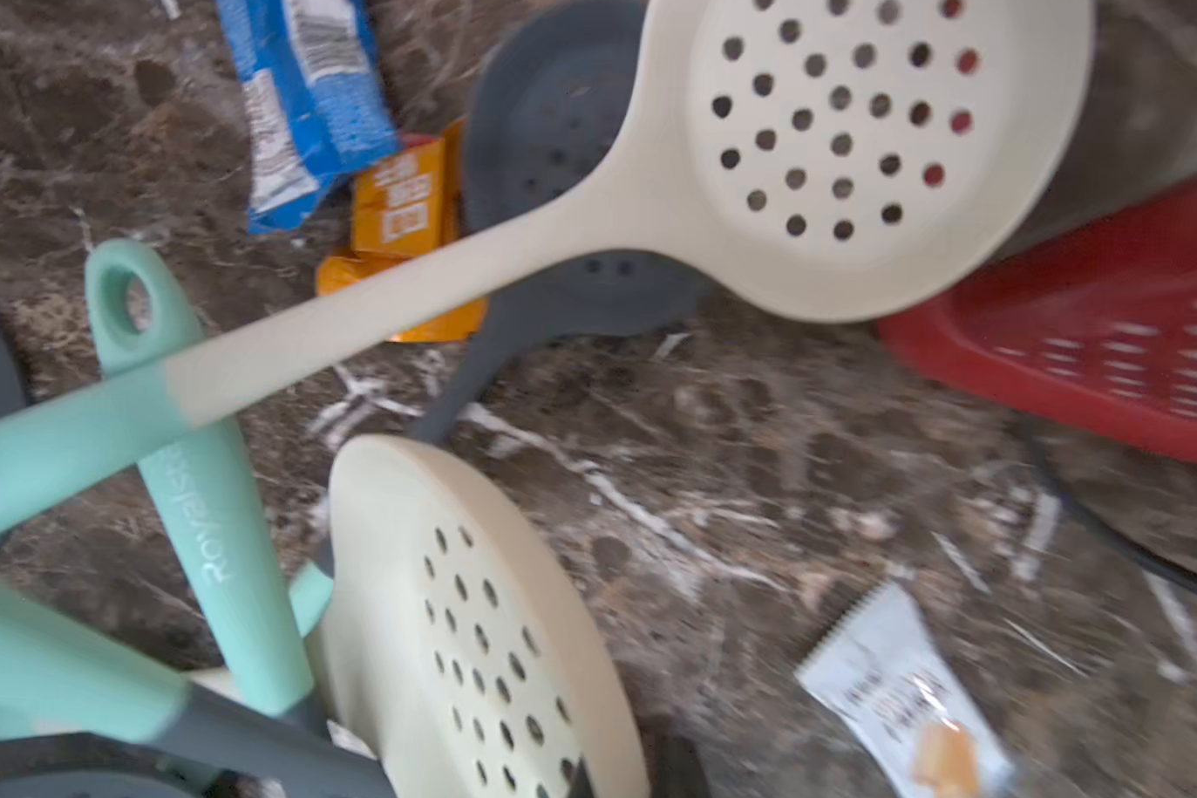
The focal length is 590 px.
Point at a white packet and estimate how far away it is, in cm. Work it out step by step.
Location: (875, 673)
Endpoints: (865, 747), (955, 676)
Size in pixels = √((955 − 865)² + (747 − 676)²) = 115 px
Actual size ≈ 4.4 cm
Distance from the camera = focal length × actual size / size in pixels = 590 × 4.4 / 115 = 22.6 cm
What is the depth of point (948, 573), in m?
0.25
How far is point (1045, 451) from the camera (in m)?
0.25
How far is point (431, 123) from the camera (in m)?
0.23
